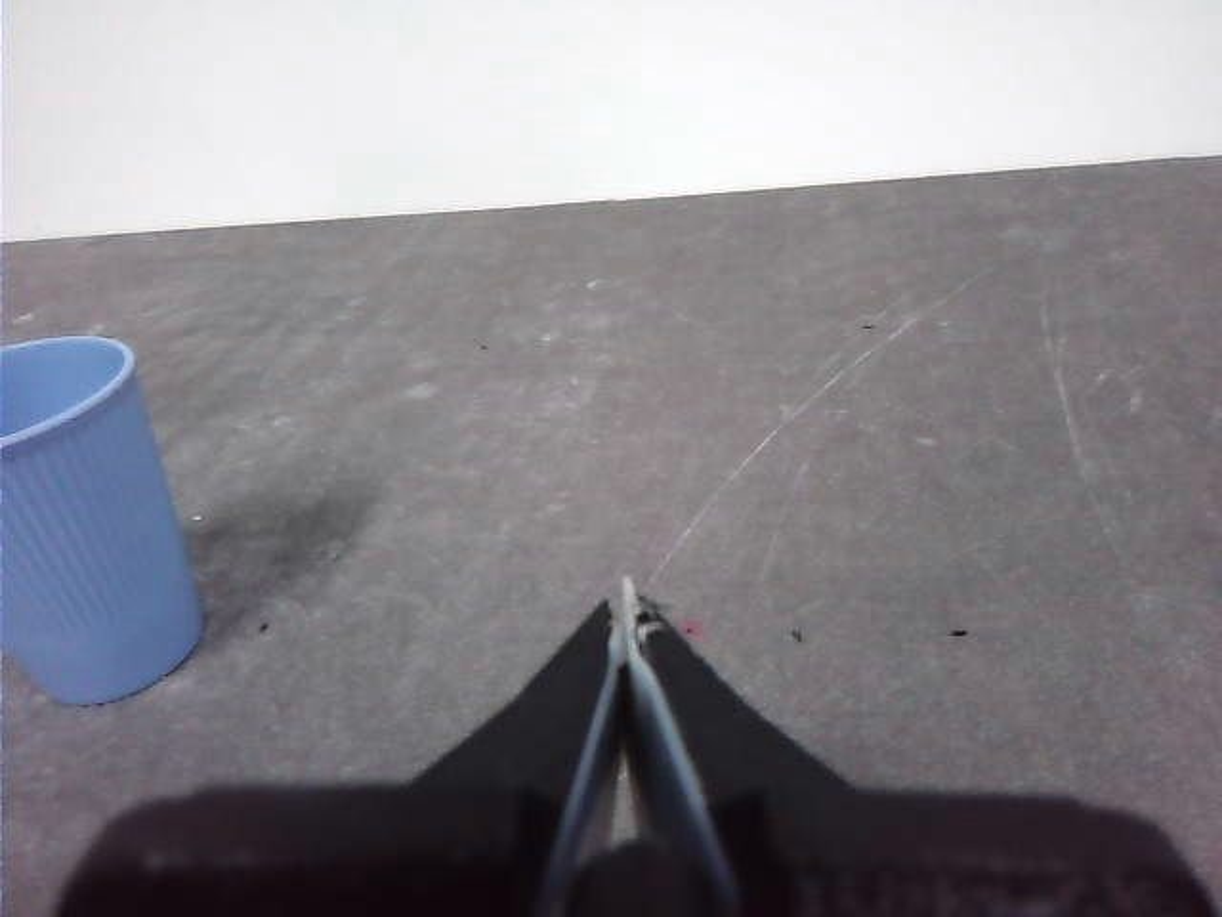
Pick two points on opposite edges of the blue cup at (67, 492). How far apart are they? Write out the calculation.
Physical size ~ 12.1 cm
Endpoints: (30, 343), (118, 697)
Size in pixels = sqrt((118 - 30)**2 + (697 - 343)**2) = 365 px
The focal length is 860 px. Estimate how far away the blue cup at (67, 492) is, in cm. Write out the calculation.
Depth = focal length * physical size / size in pixels = 860 * 12.1 / 365 = 28.5 cm
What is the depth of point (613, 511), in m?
0.363
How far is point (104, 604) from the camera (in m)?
0.270
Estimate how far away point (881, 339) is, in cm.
47.1
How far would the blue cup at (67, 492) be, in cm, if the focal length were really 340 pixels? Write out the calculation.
Depth = focal length * physical size / size in pixels = 340 * 12.1 / 365 = 11.3 cm
